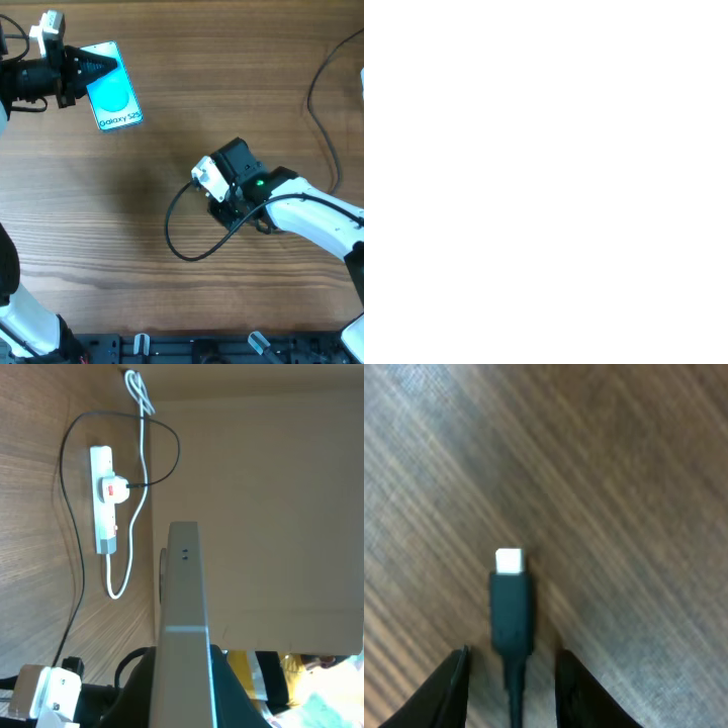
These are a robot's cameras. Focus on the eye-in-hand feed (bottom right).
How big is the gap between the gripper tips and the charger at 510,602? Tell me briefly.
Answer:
Distance from the fingertips to the charger at 510,602: 0.8 inches.
